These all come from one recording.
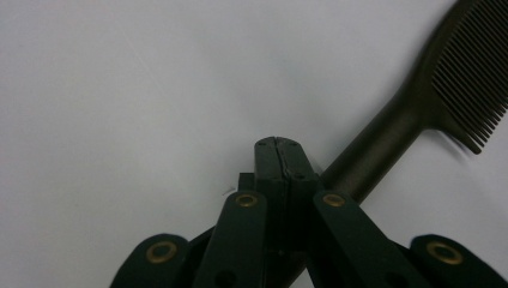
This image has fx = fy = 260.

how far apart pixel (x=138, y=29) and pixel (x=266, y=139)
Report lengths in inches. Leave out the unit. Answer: 3.1
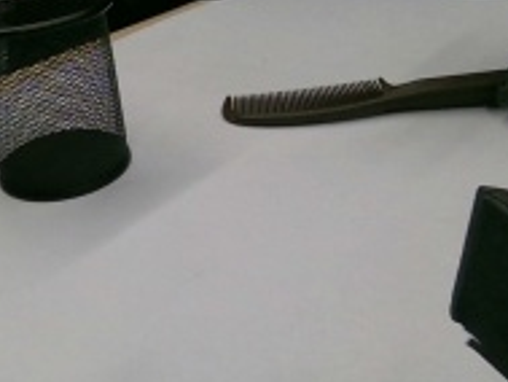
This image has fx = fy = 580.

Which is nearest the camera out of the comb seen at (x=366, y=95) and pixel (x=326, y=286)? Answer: pixel (x=326, y=286)
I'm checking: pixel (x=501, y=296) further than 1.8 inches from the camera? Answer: yep
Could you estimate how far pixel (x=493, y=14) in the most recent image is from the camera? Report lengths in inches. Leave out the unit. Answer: 23.1
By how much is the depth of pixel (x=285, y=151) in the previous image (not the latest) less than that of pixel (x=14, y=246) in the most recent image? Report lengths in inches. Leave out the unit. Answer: 7.4
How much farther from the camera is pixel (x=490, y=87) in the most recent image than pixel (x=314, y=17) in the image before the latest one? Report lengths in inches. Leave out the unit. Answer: 10.5
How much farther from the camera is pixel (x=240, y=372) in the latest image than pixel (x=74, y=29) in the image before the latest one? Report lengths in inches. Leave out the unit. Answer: 3.6
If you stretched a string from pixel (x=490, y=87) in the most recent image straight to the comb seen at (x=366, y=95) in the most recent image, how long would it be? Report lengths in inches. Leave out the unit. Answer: 2.8
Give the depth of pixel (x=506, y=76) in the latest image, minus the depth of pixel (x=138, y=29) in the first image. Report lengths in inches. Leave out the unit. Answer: 10.5
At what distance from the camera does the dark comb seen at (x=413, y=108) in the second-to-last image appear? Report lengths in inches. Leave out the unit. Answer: 4.5
